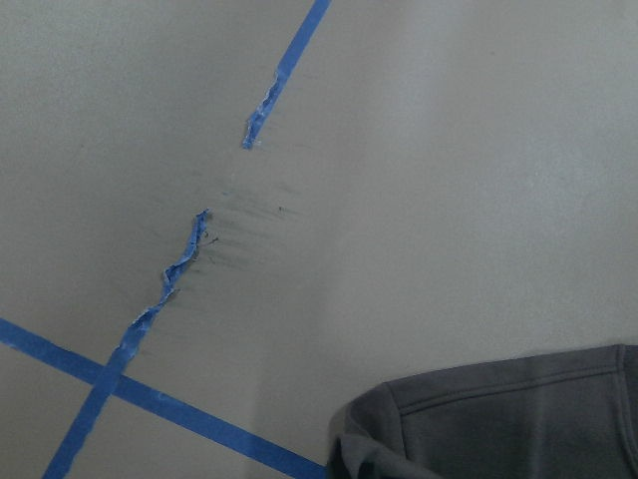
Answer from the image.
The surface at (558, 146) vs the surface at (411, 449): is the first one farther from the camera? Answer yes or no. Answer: Yes
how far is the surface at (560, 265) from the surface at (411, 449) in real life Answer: They're about 138 millimetres apart.
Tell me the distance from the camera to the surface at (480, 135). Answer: Estimated at 296 millimetres.
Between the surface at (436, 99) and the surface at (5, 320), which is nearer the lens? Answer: The surface at (5, 320) is closest.
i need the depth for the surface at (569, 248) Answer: 276 millimetres, roughly.
